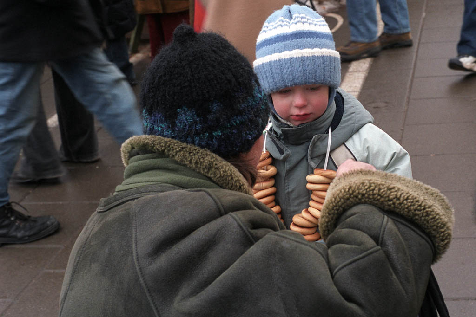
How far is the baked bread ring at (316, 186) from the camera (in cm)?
217.2
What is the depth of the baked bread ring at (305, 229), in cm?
226.8
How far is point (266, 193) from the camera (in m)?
2.344
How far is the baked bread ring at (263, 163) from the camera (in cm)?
236.9
